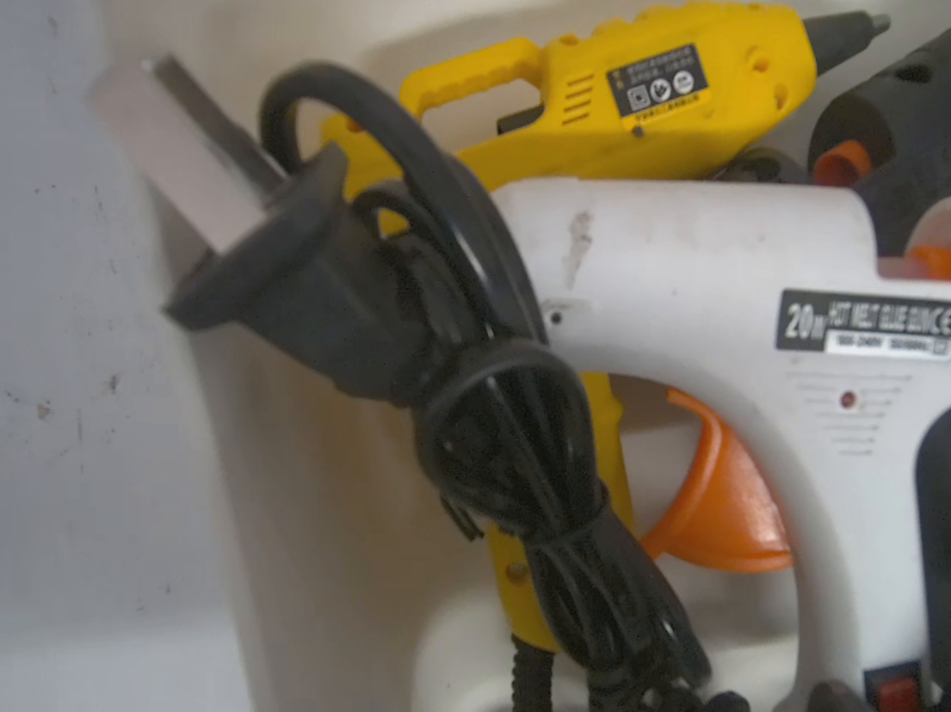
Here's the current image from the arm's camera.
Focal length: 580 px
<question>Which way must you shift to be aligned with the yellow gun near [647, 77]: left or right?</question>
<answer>right</answer>
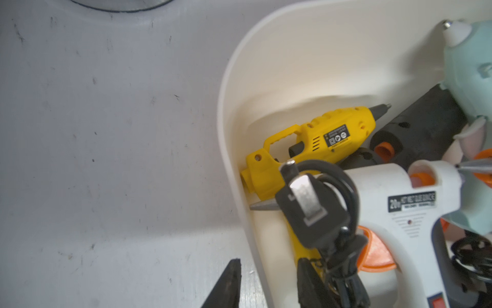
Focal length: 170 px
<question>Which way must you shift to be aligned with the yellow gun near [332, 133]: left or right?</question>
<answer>right</answer>
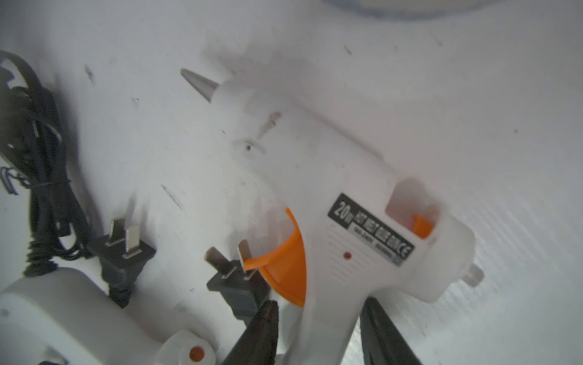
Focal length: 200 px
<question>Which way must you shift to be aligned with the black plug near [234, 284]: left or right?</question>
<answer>left</answer>
